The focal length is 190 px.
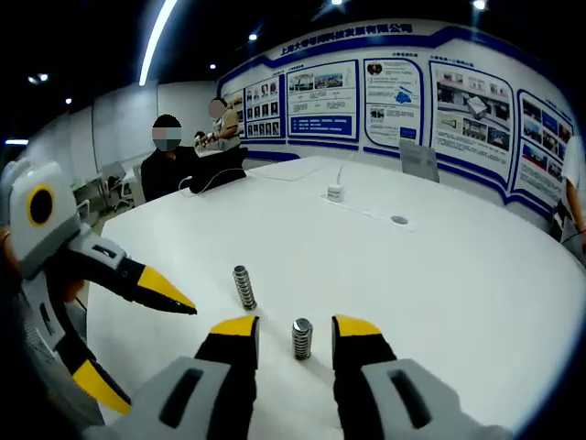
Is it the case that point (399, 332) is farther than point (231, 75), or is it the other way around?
point (231, 75)

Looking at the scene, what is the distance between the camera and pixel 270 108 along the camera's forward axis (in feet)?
9.077

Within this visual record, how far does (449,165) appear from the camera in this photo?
1.415 m

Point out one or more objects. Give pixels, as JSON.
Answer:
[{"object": "light strip", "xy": [156, 35]}]

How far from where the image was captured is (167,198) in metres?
0.571

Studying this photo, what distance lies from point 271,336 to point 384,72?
2379 mm

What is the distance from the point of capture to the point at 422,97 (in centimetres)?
128.9

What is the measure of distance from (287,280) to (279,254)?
0.060m

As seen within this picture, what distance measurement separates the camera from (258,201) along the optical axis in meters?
0.494

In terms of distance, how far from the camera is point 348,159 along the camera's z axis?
89.46 inches

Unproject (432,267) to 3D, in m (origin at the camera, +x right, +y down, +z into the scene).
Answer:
(0.217, 0.065, 0.246)

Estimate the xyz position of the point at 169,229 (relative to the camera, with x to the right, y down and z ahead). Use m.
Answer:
(-0.287, 0.007, 0.368)

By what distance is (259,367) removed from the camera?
13.9cm

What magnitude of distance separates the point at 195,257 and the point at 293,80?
2.939m

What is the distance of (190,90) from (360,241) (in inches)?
199.37

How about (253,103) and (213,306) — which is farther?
(253,103)

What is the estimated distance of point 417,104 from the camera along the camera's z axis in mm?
1363

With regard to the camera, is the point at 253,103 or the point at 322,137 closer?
the point at 322,137
